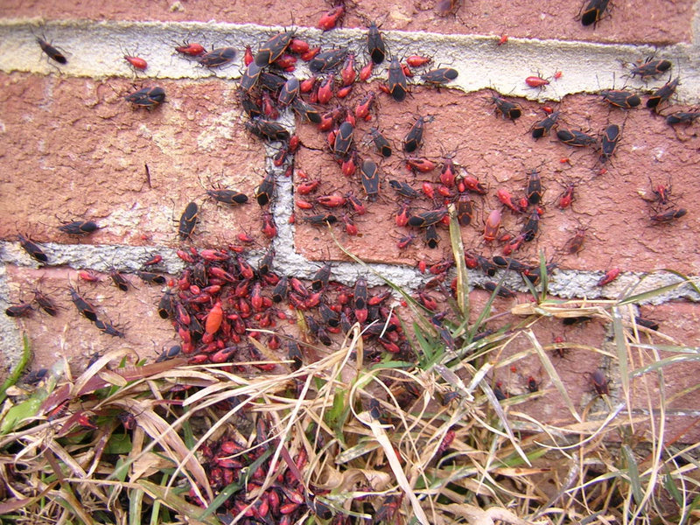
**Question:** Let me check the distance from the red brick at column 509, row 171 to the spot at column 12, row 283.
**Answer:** Approximately 17.5 cm.

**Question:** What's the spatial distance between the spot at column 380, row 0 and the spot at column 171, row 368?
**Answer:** Approximately 14.0 cm.

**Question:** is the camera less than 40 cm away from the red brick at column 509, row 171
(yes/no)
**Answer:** Yes.

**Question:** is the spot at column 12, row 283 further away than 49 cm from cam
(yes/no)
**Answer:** No.

